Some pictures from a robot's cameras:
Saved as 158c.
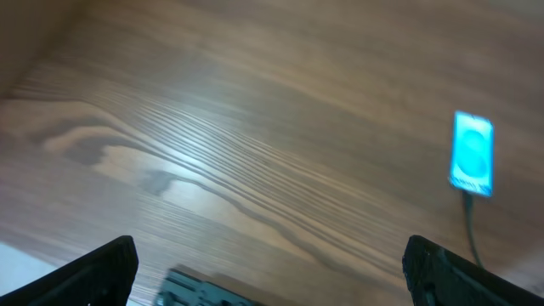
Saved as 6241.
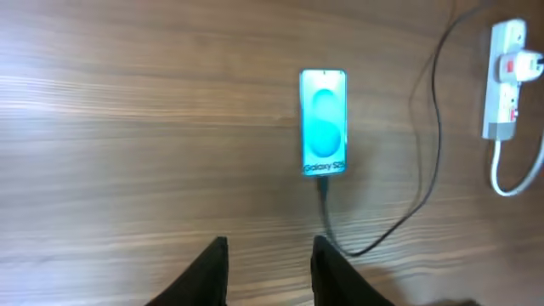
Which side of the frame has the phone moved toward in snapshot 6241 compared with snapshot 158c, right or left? Left
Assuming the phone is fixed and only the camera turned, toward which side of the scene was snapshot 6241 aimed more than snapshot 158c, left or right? Right
